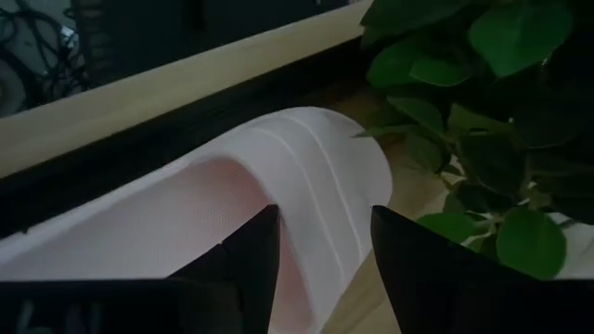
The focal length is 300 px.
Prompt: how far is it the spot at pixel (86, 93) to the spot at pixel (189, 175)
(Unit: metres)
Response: 0.059 m.

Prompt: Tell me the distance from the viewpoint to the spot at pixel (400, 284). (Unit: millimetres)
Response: 82 mm.

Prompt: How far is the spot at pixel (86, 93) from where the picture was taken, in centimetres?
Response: 13.5 cm.

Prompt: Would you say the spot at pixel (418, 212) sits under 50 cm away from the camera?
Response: Yes.

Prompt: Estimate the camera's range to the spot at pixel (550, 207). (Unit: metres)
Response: 0.107 m.

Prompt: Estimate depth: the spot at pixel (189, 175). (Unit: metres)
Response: 0.143 m.

